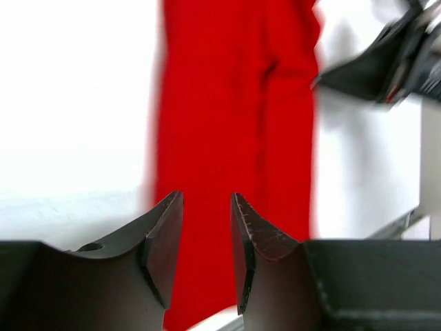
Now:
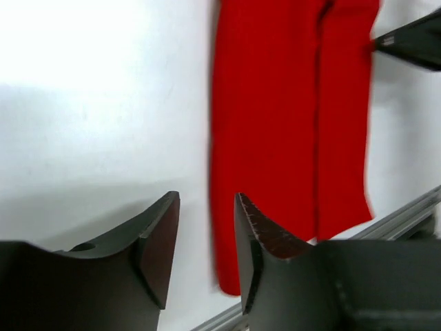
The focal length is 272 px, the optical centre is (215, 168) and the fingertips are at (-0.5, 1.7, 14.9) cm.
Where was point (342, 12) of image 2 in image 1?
[286, 71]
